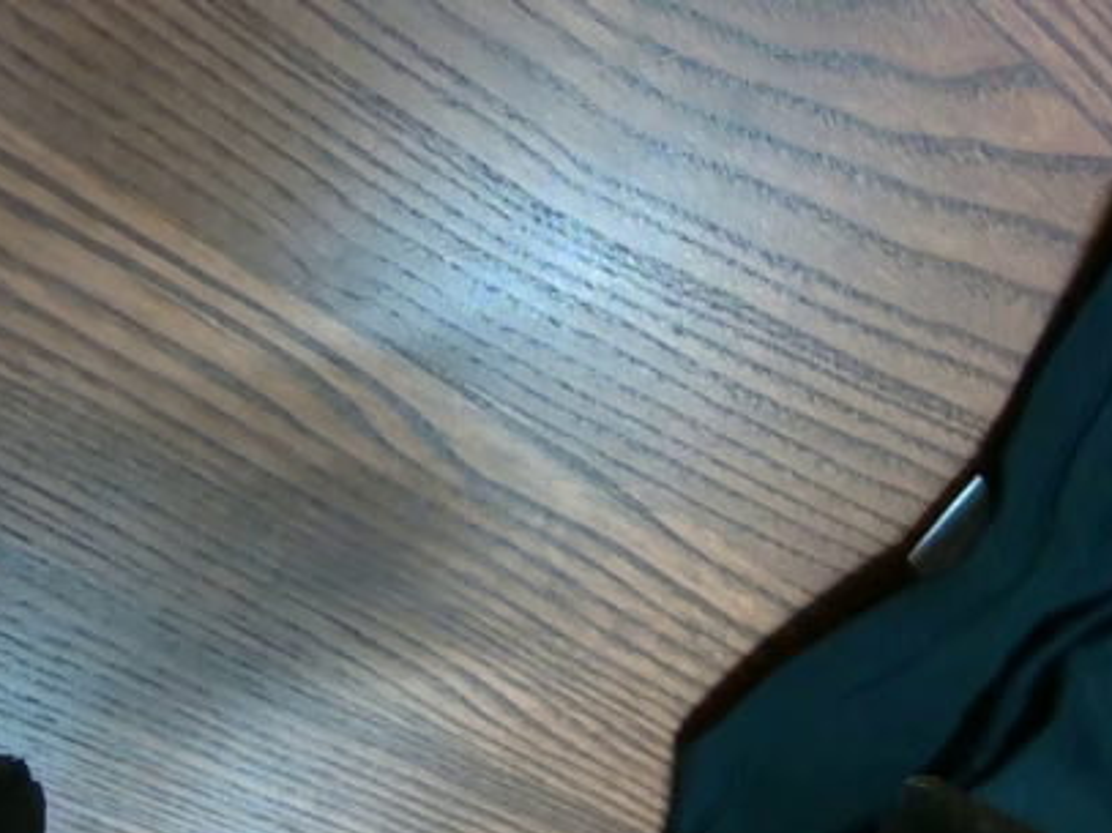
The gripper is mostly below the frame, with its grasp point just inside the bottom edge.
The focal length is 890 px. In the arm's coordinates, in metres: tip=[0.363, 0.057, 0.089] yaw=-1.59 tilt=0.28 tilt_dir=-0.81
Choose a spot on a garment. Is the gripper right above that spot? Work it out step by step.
Garment: pixel (1094, 673)
Going straight down, the gripper lands at: (374, 534)
Error right in the image ≈ 0.189 m
Error up in the image ≈ -0.048 m
Image right, in the arm's axes = (cos(yaw), sin(yaw)) = (cos(-1.59), sin(-1.59)) = (-0.019, -1.000)
Image up, in the arm's axes = (-sin(yaw), cos(yaw)) = (1.000, -0.019)
Move = error right * image right + error up * image up = 0.189 * (-0.019, -1.000) + (-0.048) * (1.000, -0.019) = (-0.052, -0.188) m
New position = tip + move = (0.363, 0.057) + (-0.052, -0.188) = (0.311, -0.131) m
Distance to move = sqrt((-0.052)^2 + (-0.188)^2) = 0.195 m
Lined up (within 0.02 m)? 0.195 >= 0.02, so no
